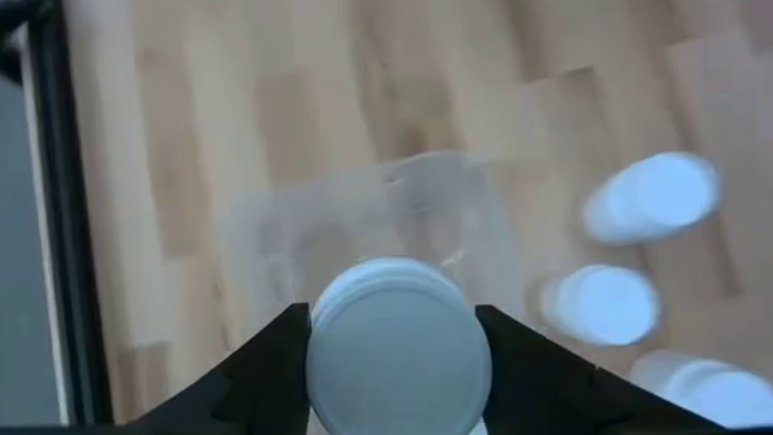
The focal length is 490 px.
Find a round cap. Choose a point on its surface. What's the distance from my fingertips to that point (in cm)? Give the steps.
Where the fingertips would meet: pixel (392, 325), depth ≈ 11.0 cm
Round cap: pixel (399, 348), depth ≈ 8.9 cm
Ahead = object depth - fingertip depth = 8.9 - 11.0 = -2.1 cm
Right of the fingertips ≈ -0.1 cm
Down from the fingertips ≈ 0.1 cm
Total distance = √(ahead² + right² + down²) = √((-2.1)² + (-0.1)² + 0.1²) = 2.1 cm
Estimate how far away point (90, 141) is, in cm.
35.7
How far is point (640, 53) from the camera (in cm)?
29.9
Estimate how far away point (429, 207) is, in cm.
31.2
